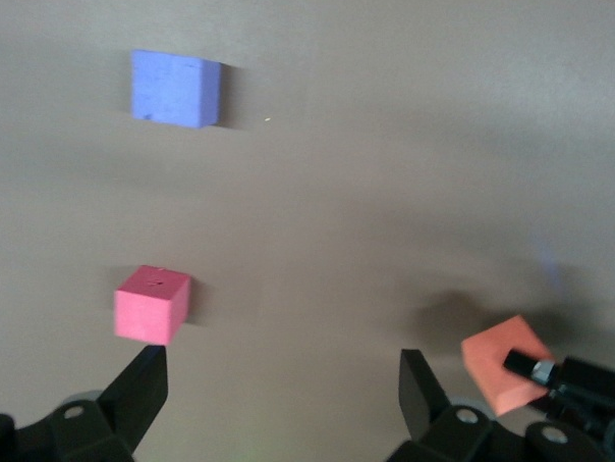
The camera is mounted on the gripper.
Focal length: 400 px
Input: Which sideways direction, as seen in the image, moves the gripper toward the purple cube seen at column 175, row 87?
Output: Left.
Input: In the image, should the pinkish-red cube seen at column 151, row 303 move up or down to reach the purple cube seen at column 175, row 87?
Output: Up.
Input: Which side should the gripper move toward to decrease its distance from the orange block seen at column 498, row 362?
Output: Right.
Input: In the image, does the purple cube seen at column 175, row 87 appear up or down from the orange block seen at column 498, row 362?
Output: Up.
